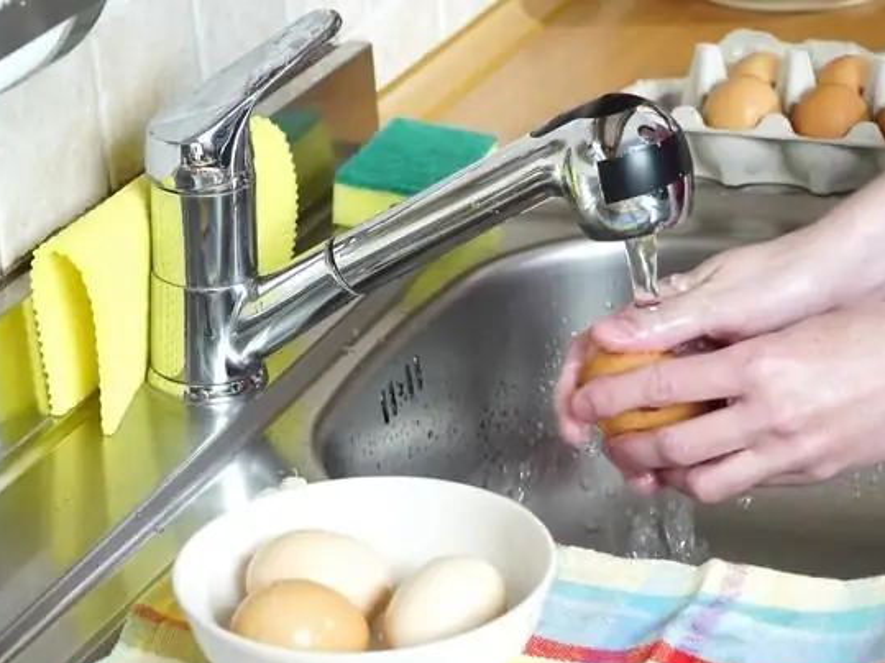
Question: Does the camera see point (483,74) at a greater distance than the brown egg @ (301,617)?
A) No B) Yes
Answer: B

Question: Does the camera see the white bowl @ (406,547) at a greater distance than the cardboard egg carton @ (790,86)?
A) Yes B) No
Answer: B

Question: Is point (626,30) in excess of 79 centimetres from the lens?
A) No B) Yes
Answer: B

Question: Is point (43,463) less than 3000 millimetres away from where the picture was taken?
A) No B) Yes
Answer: B

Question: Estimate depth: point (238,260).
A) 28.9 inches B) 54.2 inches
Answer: B

